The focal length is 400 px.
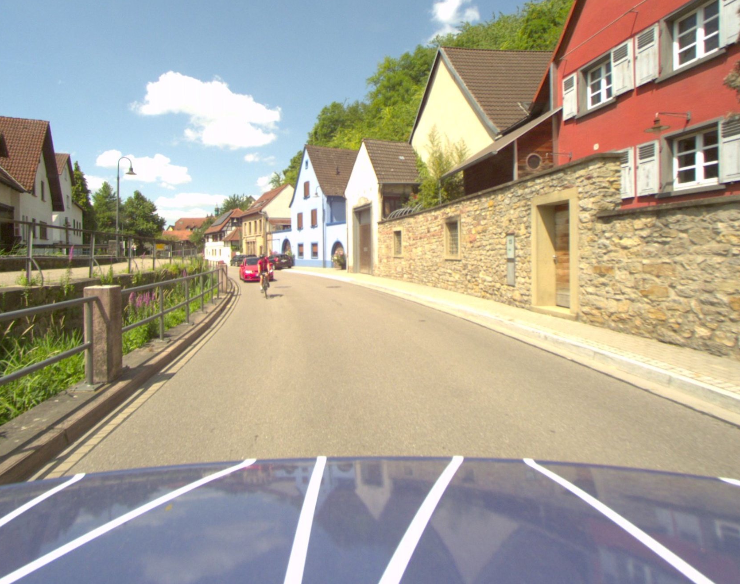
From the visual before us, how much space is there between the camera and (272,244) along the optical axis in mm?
48748

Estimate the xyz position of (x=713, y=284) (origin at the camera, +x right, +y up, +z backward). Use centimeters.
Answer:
(407, 12, -542)

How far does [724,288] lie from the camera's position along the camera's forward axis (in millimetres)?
5286

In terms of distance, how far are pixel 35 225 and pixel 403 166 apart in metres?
22.7

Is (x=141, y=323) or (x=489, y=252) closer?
(x=141, y=323)

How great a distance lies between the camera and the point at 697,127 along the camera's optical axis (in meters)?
8.27

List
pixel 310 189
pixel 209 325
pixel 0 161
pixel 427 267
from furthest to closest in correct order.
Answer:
pixel 310 189 > pixel 0 161 > pixel 427 267 > pixel 209 325

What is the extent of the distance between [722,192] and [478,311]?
4910mm

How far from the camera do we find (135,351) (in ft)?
19.4

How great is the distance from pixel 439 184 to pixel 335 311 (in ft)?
22.8

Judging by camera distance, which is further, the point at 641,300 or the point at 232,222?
the point at 232,222

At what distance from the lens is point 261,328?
894 centimetres

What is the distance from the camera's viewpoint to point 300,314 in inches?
430

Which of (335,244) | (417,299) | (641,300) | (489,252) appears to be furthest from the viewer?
(335,244)

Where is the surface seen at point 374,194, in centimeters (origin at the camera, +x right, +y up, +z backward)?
(11, 543, -2221)

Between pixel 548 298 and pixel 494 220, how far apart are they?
264 cm

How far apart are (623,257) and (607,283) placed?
53cm

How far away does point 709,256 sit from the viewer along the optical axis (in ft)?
17.8

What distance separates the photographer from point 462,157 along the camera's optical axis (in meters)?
15.5

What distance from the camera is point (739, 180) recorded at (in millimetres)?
7630

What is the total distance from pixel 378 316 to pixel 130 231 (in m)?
79.6

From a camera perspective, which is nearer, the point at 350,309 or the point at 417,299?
the point at 350,309

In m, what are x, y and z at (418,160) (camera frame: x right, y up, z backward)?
(2.66, 7.70, -23.44)
